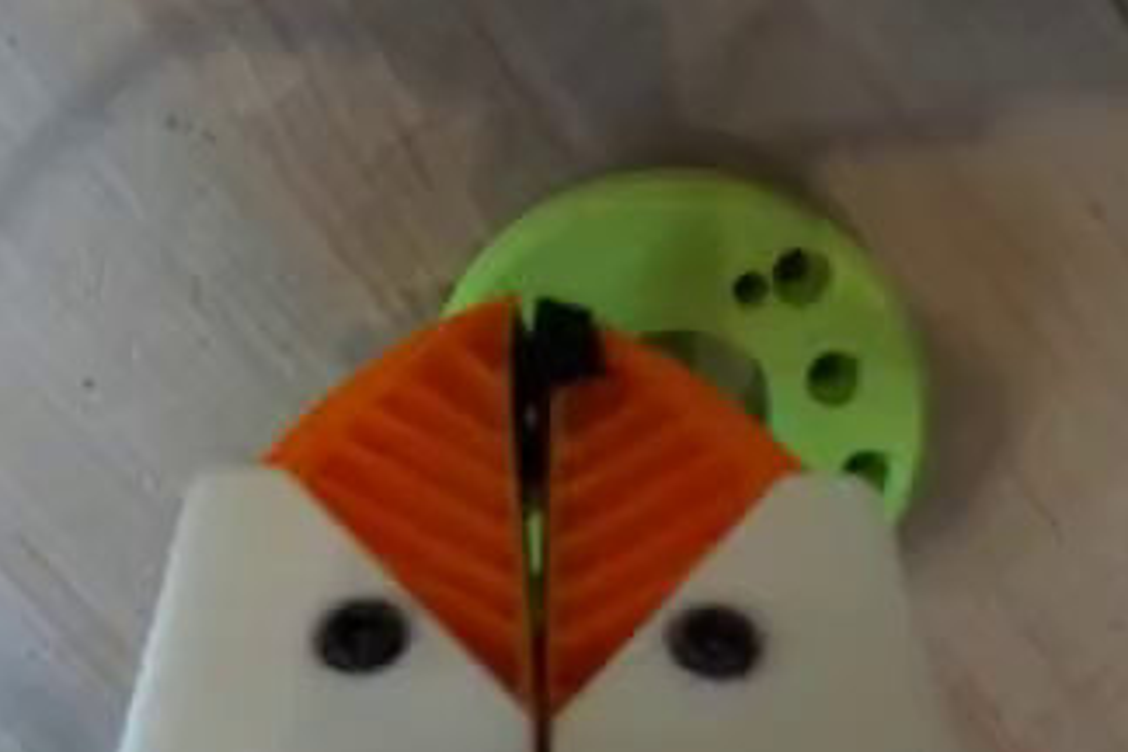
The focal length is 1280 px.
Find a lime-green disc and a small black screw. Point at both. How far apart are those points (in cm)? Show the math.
Lime-green disc: pixel (722, 329), depth ~ 22.7 cm
Small black screw: pixel (551, 346), depth ~ 18.3 cm
Difference in the image plane ~ 3.2 cm
Depth difference = 22.7 - 18.3 = 4.4 cm
Distance = sqrt(difference in the image plane**2 + depth difference**2) = sqrt(3.2**2 + 4.4**2) = 5.4 cm
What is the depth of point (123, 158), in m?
0.230
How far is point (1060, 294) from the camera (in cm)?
24.8
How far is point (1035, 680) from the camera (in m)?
0.266
